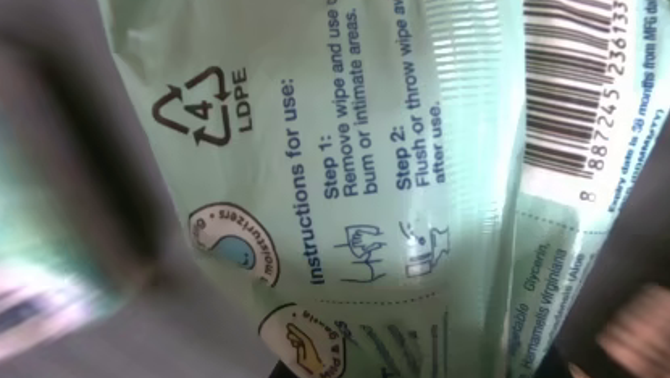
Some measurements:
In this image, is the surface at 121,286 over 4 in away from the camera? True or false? True
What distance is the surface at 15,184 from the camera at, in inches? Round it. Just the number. 5
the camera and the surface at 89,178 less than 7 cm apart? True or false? False
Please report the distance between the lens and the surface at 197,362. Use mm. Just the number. 179
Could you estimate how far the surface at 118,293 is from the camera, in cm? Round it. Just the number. 15
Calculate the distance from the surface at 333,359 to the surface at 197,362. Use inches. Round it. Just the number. 5
